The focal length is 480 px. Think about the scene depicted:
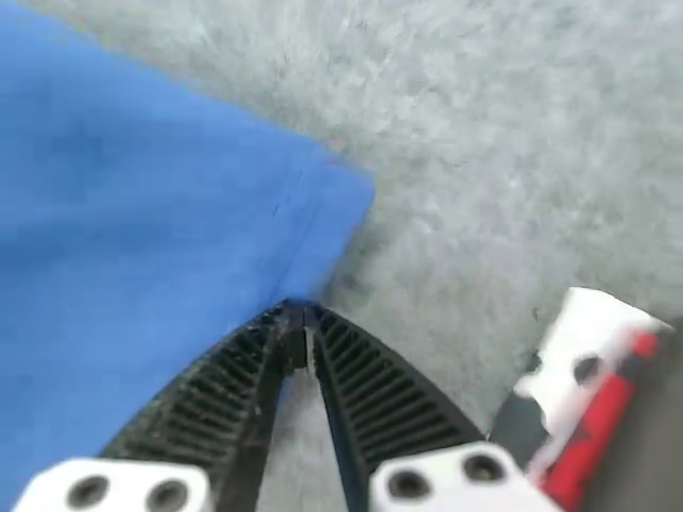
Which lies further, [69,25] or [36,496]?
[69,25]

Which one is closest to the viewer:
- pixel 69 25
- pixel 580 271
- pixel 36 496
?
pixel 36 496

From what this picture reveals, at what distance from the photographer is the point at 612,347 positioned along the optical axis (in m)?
0.142

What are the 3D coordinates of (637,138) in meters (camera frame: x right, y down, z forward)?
(0.092, -0.034, 0.149)

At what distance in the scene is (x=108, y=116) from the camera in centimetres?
12.6

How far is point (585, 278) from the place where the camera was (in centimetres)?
15.5

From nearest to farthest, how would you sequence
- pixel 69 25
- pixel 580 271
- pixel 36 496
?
pixel 36 496 → pixel 69 25 → pixel 580 271

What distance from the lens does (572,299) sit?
147 millimetres

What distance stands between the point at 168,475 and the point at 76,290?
80 mm

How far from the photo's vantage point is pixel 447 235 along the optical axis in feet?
0.487

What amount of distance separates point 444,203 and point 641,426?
7.8 cm

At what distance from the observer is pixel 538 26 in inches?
5.53

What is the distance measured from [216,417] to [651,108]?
0.151 metres

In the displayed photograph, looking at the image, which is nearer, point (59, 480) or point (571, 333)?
point (59, 480)

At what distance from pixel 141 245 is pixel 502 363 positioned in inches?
4.57

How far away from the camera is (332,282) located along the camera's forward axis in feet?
0.483

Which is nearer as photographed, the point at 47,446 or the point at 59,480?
the point at 59,480

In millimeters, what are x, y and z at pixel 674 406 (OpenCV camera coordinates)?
(87, 40, 124)

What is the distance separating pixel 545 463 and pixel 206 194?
12.5 centimetres

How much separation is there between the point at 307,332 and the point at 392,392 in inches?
1.30

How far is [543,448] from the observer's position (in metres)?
0.143

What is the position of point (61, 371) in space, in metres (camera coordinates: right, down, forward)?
(-0.079, 0.035, 0.140)

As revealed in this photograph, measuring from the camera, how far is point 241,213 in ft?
0.444
